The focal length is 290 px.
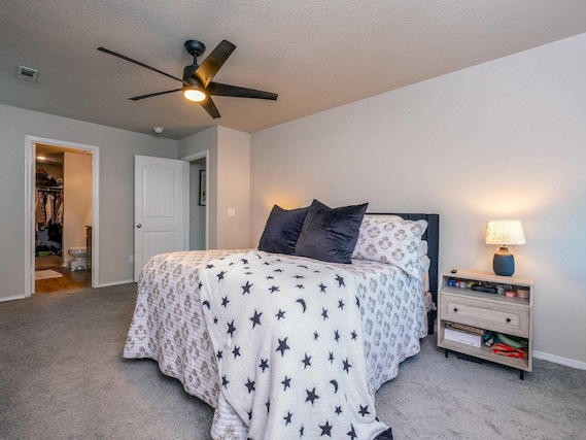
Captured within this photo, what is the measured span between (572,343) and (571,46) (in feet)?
7.18

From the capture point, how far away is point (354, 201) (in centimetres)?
345

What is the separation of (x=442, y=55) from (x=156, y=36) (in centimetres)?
227

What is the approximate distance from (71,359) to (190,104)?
110 inches

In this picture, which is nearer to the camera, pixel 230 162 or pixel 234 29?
pixel 234 29

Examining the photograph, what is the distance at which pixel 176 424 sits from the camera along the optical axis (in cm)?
152

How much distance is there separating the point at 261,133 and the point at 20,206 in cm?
337

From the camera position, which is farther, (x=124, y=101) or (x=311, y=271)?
(x=124, y=101)

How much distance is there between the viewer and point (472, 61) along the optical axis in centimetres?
256

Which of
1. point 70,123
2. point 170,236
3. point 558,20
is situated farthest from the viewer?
point 170,236

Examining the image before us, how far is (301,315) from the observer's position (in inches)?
52.4

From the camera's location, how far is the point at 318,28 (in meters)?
2.10

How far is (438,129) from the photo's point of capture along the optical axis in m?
2.84

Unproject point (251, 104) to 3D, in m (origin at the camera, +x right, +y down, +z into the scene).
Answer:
(-0.50, -1.37, 3.46)

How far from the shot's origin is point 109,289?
4.16m

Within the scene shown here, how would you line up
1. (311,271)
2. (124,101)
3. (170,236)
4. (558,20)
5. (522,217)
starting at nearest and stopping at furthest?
(311,271), (558,20), (522,217), (124,101), (170,236)

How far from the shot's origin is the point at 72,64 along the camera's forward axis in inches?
98.5

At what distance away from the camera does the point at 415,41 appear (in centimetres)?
227

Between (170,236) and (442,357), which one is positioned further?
(170,236)

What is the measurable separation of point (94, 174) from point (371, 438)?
15.4 feet

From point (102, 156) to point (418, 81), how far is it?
4335mm

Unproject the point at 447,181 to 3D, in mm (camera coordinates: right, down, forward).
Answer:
(1432, -355, 2803)

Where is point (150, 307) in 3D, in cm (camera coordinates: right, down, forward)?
(-103, 63, 208)
